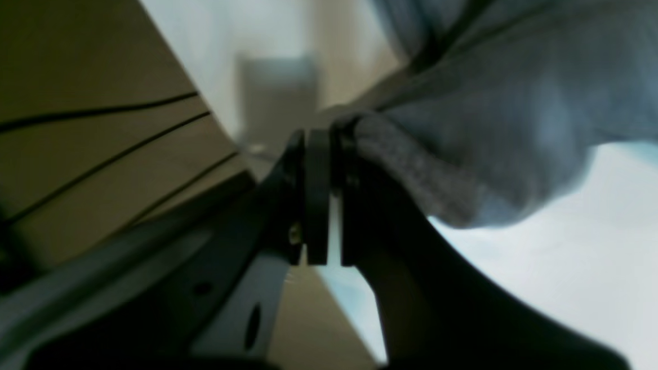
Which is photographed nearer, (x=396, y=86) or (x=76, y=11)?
(x=396, y=86)

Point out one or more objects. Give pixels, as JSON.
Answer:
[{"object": "t-shirt", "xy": [473, 136]}]

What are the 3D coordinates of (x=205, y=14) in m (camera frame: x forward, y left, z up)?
(0.136, 0.055, 0.076)

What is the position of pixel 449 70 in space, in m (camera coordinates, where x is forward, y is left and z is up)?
(0.108, -0.043, 0.040)

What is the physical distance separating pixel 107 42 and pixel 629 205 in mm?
1230

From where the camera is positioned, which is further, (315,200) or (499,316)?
(315,200)

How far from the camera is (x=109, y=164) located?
1.078m

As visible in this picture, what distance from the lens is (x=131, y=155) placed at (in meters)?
1.044

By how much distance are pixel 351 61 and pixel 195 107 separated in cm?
93.9

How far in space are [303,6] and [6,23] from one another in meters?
1.456

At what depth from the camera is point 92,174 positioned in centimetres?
111.1

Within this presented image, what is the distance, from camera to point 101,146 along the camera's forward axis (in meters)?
1.066

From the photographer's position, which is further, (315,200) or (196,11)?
(196,11)

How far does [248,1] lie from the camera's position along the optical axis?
13.1cm

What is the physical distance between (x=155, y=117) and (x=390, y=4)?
105.1 centimetres

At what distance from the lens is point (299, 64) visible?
133 millimetres

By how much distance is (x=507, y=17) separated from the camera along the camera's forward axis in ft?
0.341

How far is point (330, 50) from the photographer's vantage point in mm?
128
